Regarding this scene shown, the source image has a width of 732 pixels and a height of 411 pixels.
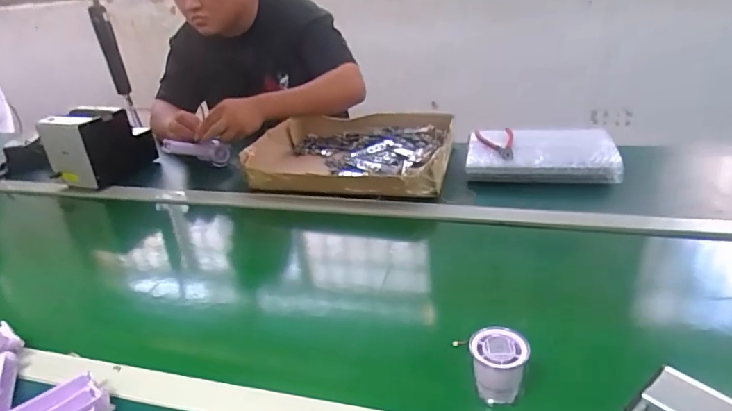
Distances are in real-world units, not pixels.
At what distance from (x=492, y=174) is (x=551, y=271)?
202 mm

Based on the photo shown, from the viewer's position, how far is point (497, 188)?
3.050 feet

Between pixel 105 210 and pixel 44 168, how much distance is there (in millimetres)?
252

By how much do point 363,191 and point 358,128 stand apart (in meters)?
0.30

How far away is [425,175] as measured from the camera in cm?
87.1

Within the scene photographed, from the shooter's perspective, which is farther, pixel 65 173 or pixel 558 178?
pixel 65 173

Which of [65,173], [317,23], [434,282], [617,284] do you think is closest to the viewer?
[617,284]

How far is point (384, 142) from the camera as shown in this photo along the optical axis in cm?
106.0

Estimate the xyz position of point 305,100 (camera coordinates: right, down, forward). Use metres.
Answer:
(-0.144, -0.253, 1.204)

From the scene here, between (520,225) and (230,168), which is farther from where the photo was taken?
(230,168)

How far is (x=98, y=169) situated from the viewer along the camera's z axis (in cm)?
107.0

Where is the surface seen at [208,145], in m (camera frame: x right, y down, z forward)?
(-0.344, -0.131, 1.097)

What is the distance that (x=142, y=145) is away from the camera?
1.19 m

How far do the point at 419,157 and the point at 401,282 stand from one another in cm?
170.1

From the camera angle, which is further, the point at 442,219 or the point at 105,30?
the point at 105,30

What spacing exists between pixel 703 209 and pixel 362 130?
2.231 feet

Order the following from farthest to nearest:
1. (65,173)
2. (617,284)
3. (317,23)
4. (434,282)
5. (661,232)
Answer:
(317,23) → (65,173) → (434,282) → (617,284) → (661,232)

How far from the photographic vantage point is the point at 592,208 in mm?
851

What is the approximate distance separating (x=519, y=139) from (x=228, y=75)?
1.00m

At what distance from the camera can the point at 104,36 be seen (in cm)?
113.5

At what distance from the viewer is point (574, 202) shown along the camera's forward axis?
876mm

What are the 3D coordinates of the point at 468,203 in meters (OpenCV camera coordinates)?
(0.183, -0.004, 0.894)

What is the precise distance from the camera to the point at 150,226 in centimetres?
114.7
